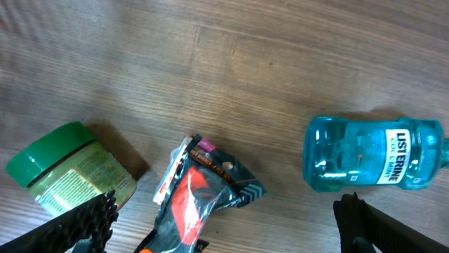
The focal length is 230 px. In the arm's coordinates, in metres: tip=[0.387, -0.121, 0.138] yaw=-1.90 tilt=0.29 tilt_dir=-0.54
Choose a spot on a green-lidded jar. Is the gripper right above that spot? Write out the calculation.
Green-lidded jar: pixel (66, 168)
Where the gripper would land: (216, 145)
Error right in the image ≈ -0.118 m
Error up in the image ≈ -0.014 m
Image right, in the arm's axes = (cos(yaw), sin(yaw)) = (cos(-1.90), sin(-1.90)) = (-0.323, -0.946)
Image up, in the arm's axes = (-sin(yaw), cos(yaw)) = (0.946, -0.323)
Move = error right × image right + error up × image up = -0.118 × (-0.323, -0.946) + (-0.014) × (0.946, -0.323) = (0.025, 0.116) m
New position = tip + move = (0.387, -0.121) + (0.025, 0.116) = (0.412, -0.005) m
Length of the move = √(0.025² + 0.116²) = 0.119 m
Lined up (within 0.02 m)? 0.119 ≥ 0.02, so no
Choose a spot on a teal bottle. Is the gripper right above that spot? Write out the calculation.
Teal bottle: pixel (362, 153)
Where the gripper would land: (216, 145)
Error right in the image ≈ 0.141 m
Error up in the image ≈ -0.011 m
Image right, in the arm's axes = (cos(yaw), sin(yaw)) = (cos(-1.90), sin(-1.90)) = (-0.323, -0.946)
Image up, in the arm's axes = (-sin(yaw), cos(yaw)) = (0.946, -0.323)
Move = error right × image right + error up × image up = 0.141 × (-0.323, -0.946) + (-0.011) × (0.946, -0.323) = (-0.056, -0.130) m
New position = tip + move = (0.387, -0.121) + (-0.056, -0.130) = (0.331, -0.251) m
Length of the move = √((-0.056)² + (-0.130)²) = 0.142 m
Lined up (within 0.02 m)? 0.142 ≥ 0.02, so no
